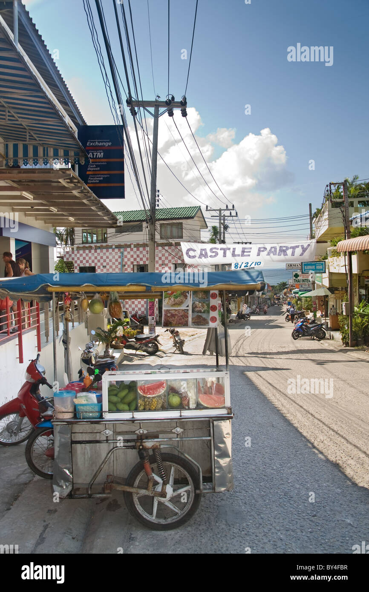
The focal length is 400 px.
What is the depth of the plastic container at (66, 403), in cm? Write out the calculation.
Opposite edges: (64, 390), (64, 419)
Actual size ≈ 29.8 cm
Apparent size = 419 - 390 = 29 px
Distance from the camera = focal length · actual size / apparent size = 400 · 29.8 / 29 = 411.0 cm
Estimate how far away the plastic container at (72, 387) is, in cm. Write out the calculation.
Opposite edges: (67, 384), (84, 389)
Actual size ≈ 21.7 cm
Apparent size = √((84 - 67)² + (389 - 384)²) = 18 px
Distance from the camera = focal length · actual size / apparent size = 400 · 21.7 / 18 = 482.2 cm
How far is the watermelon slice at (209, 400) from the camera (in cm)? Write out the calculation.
Opposite edges: (197, 400), (225, 401)
Actual size ≈ 29.1 cm
Apparent size = √((225 - 197)² + (401 - 400)²) = 28 px
Distance from the camera = focal length · actual size / apparent size = 400 · 29.1 / 28 = 415.7 cm
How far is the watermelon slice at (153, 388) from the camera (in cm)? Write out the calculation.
Opposite edges: (137, 391), (166, 387)
Actual size ≈ 31.1 cm
Apparent size = √((166 - 137)² + (391 - 387)²) = 29 px
Distance from the camera = focal length · actual size / apparent size = 400 · 31.1 / 29 = 429.0 cm
